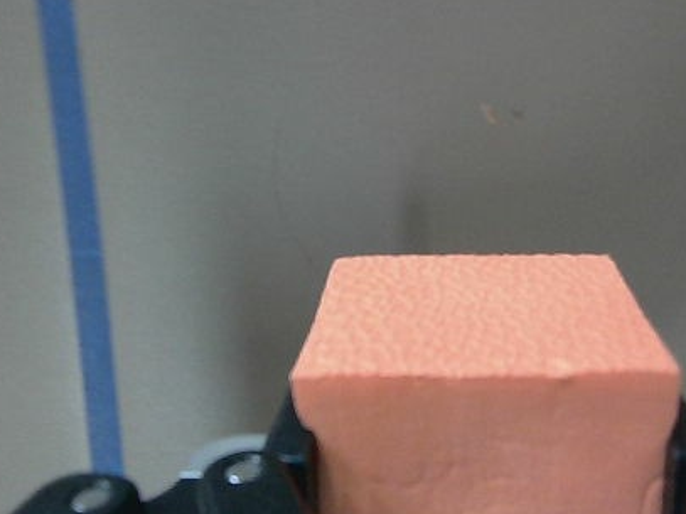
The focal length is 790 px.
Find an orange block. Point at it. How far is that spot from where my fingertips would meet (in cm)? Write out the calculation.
Where the fingertips would meet: at (476, 395), depth ≈ 15.9 cm
Orange block: at (486, 400), depth ≈ 12.0 cm
Forward = object depth - fingertip depth = 12.0 - 15.9 = -3.9 cm
Right of the fingertips ≈ -0.1 cm
Down from the fingertips ≈ -0.9 cm
Total distance = sqrt(forward^2 + right^2 + down^2) = sqrt((-3.9)^2 + (-0.1)^2 + (-0.9)^2) = 4.0 cm
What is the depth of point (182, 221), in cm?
21.5
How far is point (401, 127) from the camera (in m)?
0.207
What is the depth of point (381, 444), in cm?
12.2
